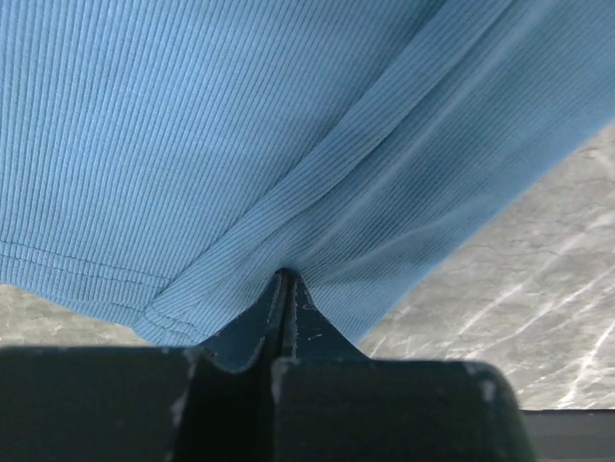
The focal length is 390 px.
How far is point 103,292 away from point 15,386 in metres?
0.128

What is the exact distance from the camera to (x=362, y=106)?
0.362ft

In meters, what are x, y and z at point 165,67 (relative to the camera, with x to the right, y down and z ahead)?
(-0.038, -0.044, 0.104)

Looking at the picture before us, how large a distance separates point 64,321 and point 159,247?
0.073 metres

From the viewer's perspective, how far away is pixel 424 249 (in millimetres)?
148

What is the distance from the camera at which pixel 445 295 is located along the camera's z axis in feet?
0.573

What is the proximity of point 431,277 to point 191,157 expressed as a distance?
0.109 metres

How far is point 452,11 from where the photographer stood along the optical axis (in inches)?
3.76

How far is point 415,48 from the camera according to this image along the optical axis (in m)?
0.101

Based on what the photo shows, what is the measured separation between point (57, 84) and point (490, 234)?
0.504ft

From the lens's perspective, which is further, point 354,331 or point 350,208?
point 354,331

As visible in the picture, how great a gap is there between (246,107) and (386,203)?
0.054 meters

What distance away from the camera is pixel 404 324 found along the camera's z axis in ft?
0.612

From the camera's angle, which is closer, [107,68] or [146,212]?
[107,68]

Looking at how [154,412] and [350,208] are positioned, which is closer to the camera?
[154,412]

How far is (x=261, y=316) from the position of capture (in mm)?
99

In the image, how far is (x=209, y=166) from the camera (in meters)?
0.121

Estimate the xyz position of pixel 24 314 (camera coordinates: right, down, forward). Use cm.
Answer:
(-12.3, 3.7, 16.7)

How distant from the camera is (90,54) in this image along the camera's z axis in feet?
0.330

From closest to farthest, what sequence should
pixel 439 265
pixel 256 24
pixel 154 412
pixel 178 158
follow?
pixel 154 412
pixel 256 24
pixel 178 158
pixel 439 265

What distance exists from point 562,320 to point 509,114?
0.425 feet

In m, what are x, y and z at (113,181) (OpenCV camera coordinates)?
(-0.062, -0.016, 0.123)

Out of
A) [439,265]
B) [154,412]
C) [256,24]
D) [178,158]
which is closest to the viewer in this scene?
[154,412]
